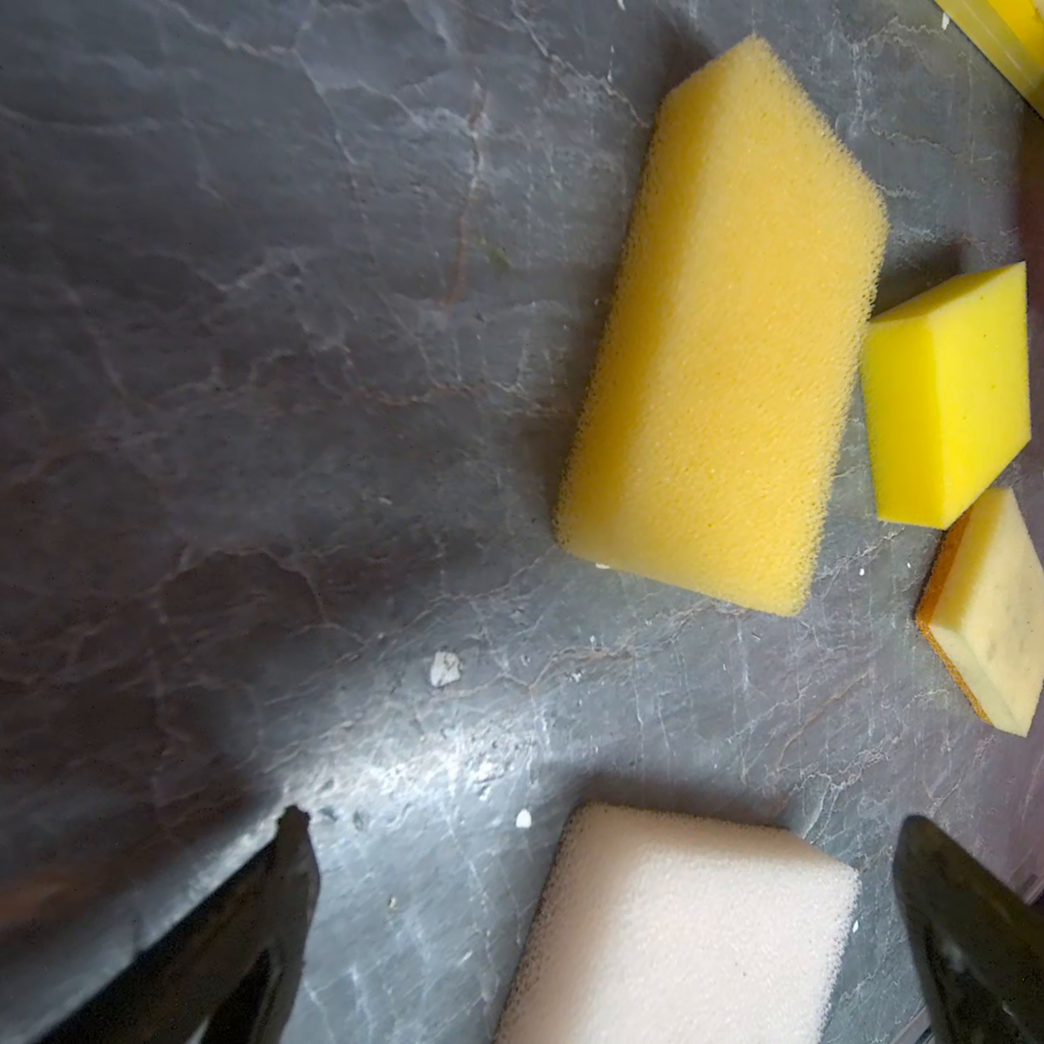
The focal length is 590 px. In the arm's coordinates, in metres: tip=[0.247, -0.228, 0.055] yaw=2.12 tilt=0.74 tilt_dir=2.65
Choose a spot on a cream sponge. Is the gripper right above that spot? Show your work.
Cream sponge: at (682, 931)
Going straight down, the gripper lands at: (469, 744)
Gap right in the image: about 0.043 m
Gap up in the image: about -0.049 m
Image right, in the arm's axes = (cos(yaw), sin(yaw)) = (cos(2.12), sin(2.12)) = (-0.522, 0.853)
Image up, in the arm's axes = (-sin(yaw), cos(yaw)) = (-0.853, -0.522)
Move = gap right * image right + gap up * image up = 0.043 * (-0.522, 0.853) + (-0.049) * (-0.853, -0.522) = (0.019, 0.062) m
Goal = tip + move = (0.247, -0.228) + (0.019, 0.062) = (0.266, -0.166) m
Length of the move = sqrt(0.019^2 + 0.062^2) = 0.065 m
Lined up (within 0.02 m)? 0.065 >= 0.02, so no
